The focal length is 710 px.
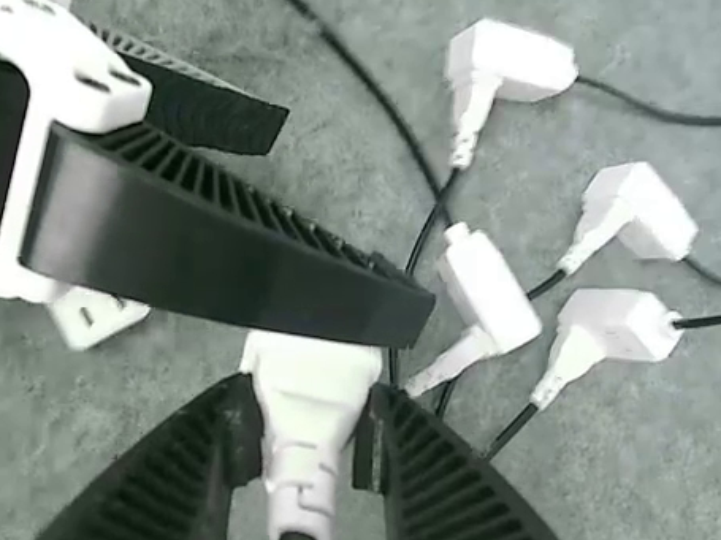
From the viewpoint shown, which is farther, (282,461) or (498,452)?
(498,452)

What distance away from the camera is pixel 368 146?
1.011 feet

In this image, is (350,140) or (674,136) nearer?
(350,140)

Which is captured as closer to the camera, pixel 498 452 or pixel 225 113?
pixel 225 113

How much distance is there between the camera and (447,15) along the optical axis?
32.7 cm

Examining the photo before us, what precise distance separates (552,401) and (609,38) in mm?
182

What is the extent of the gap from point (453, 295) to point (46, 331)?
15.9cm

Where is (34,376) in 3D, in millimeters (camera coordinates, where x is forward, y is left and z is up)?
(256, 117, -38)

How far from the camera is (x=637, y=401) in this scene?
358mm

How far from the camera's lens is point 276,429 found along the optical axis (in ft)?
0.402

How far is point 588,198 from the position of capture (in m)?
0.345

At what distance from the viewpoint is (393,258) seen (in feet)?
1.016

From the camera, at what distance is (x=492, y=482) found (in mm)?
101

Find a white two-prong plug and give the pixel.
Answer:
(309, 448)

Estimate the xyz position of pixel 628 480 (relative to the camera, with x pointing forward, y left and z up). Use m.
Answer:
(0.353, -0.132, -0.104)

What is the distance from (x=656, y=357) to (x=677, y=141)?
0.131 m

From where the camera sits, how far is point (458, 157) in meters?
0.309

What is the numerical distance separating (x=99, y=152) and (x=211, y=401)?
0.044 metres
